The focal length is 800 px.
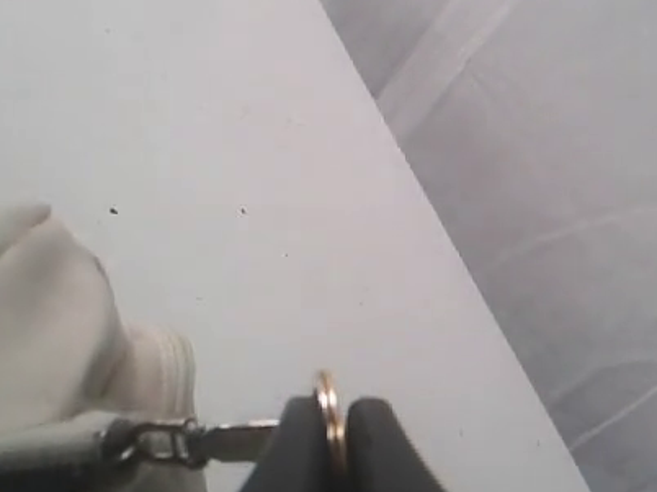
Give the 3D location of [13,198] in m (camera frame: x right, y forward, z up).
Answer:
(-0.164, 0.420, 0.025)

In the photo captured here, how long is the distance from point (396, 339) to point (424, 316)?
0.04 m

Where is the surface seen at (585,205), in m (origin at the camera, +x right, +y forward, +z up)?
(0.198, 0.623, 0.031)

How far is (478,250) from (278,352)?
11.70 inches

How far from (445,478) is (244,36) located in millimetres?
374

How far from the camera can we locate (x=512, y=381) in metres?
0.57

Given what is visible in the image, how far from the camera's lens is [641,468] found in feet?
1.95

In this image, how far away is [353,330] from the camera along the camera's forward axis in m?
0.51

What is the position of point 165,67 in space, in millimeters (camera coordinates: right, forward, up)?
(-113, 562, 124)

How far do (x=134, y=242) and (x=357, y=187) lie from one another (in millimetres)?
210

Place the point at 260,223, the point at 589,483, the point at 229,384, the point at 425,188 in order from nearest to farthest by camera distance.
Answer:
the point at 229,384, the point at 260,223, the point at 589,483, the point at 425,188

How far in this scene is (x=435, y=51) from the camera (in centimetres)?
74.4

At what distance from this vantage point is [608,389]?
612 millimetres

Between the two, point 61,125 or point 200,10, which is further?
point 200,10

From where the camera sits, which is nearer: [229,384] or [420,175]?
[229,384]

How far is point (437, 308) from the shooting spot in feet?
1.88

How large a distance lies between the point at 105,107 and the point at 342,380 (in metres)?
0.22

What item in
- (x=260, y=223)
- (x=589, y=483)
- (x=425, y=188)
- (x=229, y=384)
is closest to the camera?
(x=229, y=384)

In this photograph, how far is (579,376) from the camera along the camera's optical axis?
2.071ft

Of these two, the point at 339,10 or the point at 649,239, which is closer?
the point at 649,239

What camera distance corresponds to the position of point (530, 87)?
2.172 ft

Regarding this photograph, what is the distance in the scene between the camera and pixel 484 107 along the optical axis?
2.296ft

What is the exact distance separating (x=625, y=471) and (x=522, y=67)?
32.8 centimetres
